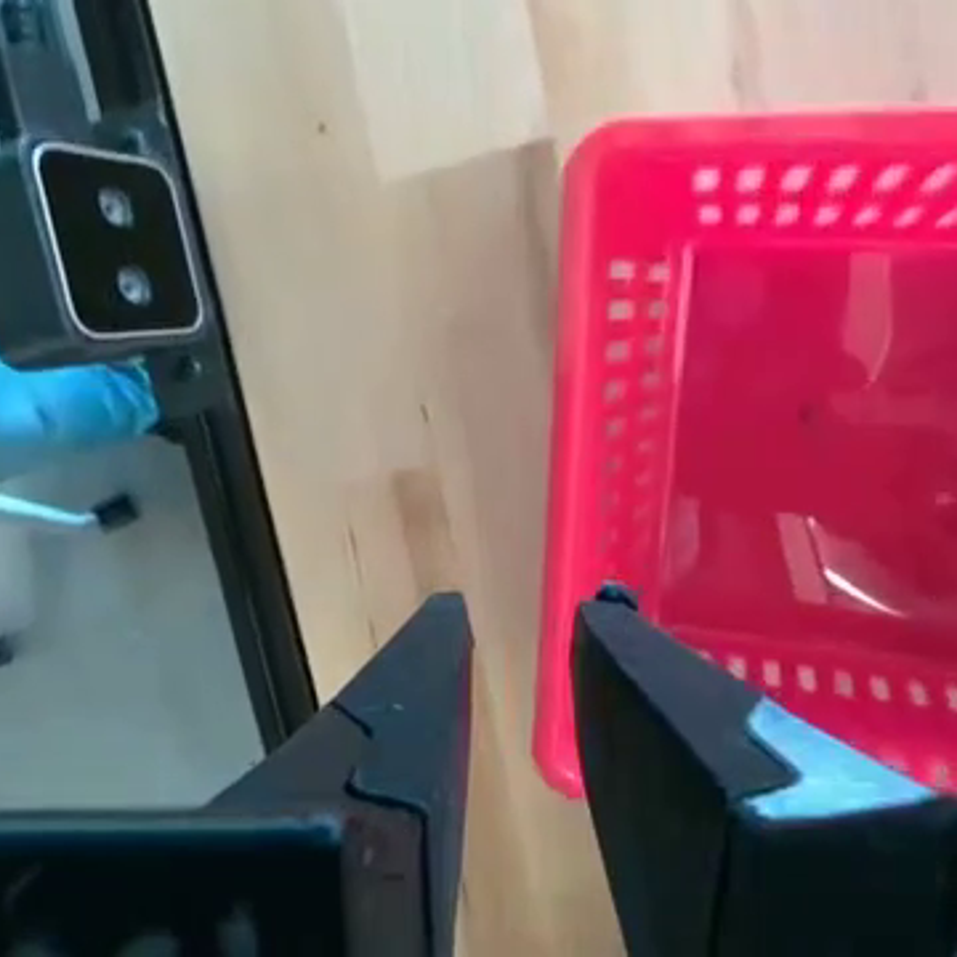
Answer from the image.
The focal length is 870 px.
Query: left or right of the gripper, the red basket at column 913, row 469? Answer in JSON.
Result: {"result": "right"}
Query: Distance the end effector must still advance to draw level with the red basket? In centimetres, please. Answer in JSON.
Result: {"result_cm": 7.5}
